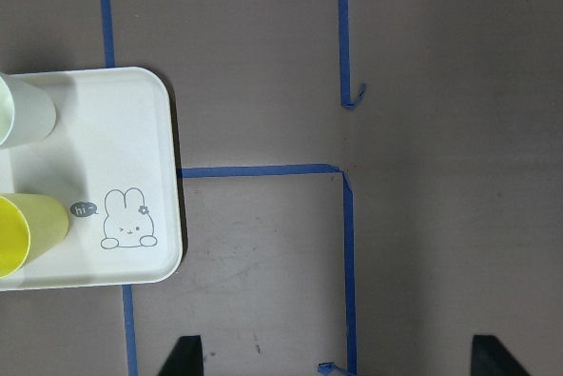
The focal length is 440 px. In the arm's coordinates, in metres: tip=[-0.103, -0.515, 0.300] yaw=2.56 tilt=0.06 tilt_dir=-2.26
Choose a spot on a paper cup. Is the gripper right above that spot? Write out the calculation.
Paper cup: pixel (32, 219)
Where the gripper would land: (319, 224)
Error right in the image ≈ -0.261 m
Error up in the image ≈ 0.021 m
Image right, in the arm's axes = (cos(yaw), sin(yaw)) = (cos(2.56), sin(2.56)) = (-0.836, 0.549)
Image up, in the arm's axes = (-sin(yaw), cos(yaw)) = (-0.549, -0.836)
Move = error right · image right + error up · image up = -0.261 · (-0.836, 0.549) + 0.021 · (-0.549, -0.836) = (0.207, -0.161) m
Target = tip + move = (-0.103, -0.515) + (0.207, -0.161) = (0.104, -0.676) m
Length of the move = √(0.207² + (-0.161)²) = 0.262 m
Lined up (within 0.02 m)? 0.262 ≥ 0.02, so no
